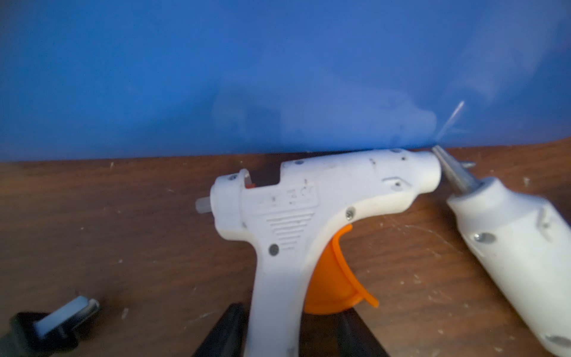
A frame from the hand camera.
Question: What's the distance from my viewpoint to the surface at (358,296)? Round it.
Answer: It's 0.08 m away.

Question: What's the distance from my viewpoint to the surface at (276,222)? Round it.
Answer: It's 0.08 m away.

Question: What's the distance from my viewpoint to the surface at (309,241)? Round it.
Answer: It's 0.07 m away.

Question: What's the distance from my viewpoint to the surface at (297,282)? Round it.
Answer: It's 0.07 m away.

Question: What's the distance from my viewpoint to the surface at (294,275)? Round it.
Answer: It's 0.07 m away.

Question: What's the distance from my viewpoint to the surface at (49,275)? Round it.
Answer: It's 0.10 m away.

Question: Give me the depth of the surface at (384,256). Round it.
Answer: Somewhere near 0.10 m.

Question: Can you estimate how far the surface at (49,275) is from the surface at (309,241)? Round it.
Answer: About 0.14 m.

